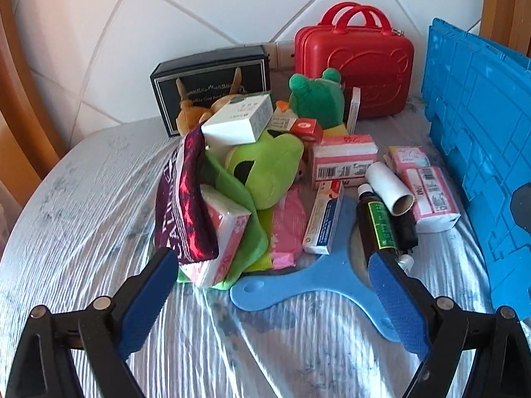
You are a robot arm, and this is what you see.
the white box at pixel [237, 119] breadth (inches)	4
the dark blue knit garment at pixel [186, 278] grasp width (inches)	No dark blue knit garment in view
